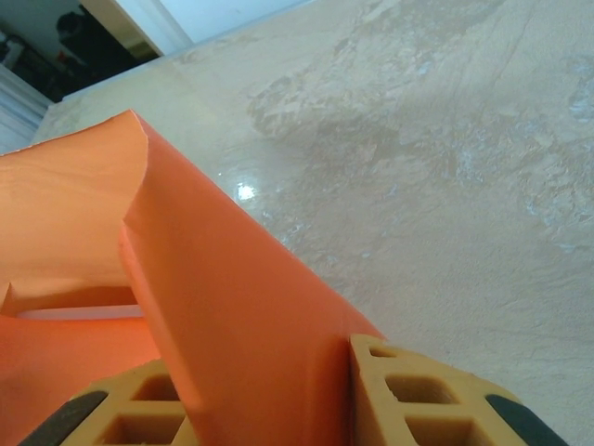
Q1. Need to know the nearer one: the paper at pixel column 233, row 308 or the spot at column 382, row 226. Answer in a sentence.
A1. Of the spot at column 382, row 226 and the paper at pixel column 233, row 308, the one nearer the lens is the paper at pixel column 233, row 308.

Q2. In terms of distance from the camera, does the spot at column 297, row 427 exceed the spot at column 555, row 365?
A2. No

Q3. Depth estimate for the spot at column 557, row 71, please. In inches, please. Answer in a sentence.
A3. From the viewpoint of this photo, the spot at column 557, row 71 is 9.9 inches away.

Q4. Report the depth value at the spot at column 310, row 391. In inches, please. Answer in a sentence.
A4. In this image, the depth of the spot at column 310, row 391 is roughly 2.9 inches.

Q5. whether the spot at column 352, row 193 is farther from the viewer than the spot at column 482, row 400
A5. Yes

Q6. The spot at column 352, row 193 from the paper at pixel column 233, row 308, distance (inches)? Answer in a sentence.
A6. The direct distance between the spot at column 352, row 193 and the paper at pixel column 233, row 308 works out to 8.8 inches.

